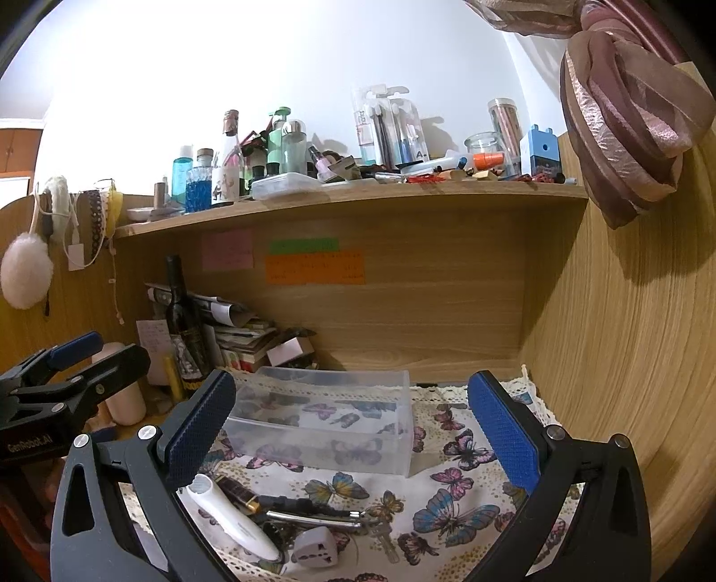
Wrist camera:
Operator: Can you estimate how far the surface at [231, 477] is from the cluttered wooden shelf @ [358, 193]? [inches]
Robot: 15 inches
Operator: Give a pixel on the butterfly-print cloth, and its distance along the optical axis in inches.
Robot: [452, 506], 9 inches
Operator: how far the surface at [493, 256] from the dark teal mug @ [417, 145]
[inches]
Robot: not found
